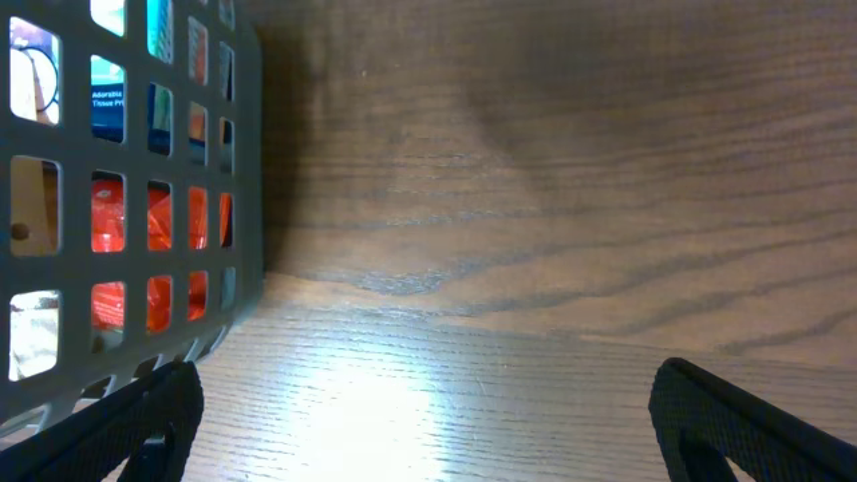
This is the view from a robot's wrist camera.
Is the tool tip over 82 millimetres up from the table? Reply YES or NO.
YES.
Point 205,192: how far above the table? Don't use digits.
Sixty-seven millimetres.
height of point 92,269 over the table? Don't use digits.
One hundred twenty-six millimetres.
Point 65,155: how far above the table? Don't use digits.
One hundred thirty-five millimetres.
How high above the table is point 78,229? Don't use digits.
One hundred thirty millimetres.
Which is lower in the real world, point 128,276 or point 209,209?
Point 209,209.
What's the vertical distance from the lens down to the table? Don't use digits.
Two hundred thirty-four millimetres.
